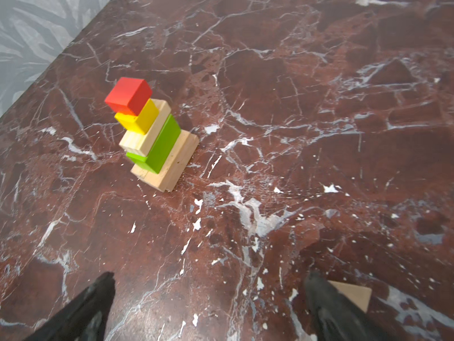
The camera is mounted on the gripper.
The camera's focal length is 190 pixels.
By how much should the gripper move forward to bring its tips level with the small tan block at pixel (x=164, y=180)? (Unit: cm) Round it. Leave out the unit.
14

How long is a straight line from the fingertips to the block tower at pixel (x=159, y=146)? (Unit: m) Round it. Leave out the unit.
0.15

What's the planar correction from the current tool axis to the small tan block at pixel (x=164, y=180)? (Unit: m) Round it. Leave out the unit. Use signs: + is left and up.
+0.05, -0.02

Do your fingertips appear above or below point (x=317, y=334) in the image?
Above

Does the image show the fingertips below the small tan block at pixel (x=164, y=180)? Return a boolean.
True

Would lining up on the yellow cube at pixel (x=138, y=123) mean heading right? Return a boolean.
False

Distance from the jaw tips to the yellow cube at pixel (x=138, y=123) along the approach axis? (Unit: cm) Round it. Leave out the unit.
12

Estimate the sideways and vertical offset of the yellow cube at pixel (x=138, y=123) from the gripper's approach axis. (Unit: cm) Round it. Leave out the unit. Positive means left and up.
+6, +4

